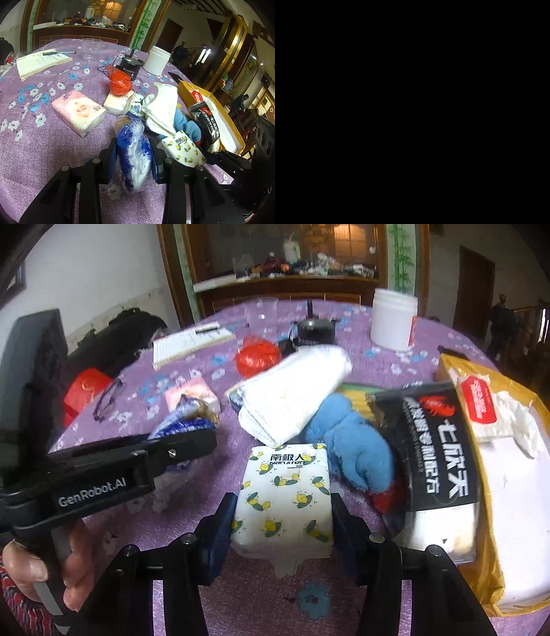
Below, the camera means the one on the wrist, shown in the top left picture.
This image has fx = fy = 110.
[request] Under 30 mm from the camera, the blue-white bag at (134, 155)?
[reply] No.
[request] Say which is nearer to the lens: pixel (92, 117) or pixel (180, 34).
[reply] Pixel (92, 117).
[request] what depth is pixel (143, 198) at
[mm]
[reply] ~102 mm.
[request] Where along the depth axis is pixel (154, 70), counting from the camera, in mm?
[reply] ~384 mm.
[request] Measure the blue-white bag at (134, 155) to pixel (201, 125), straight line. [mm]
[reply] ~155 mm.
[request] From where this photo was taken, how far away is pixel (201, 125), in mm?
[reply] ~169 mm.
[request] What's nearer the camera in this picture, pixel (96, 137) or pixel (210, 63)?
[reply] Pixel (96, 137).
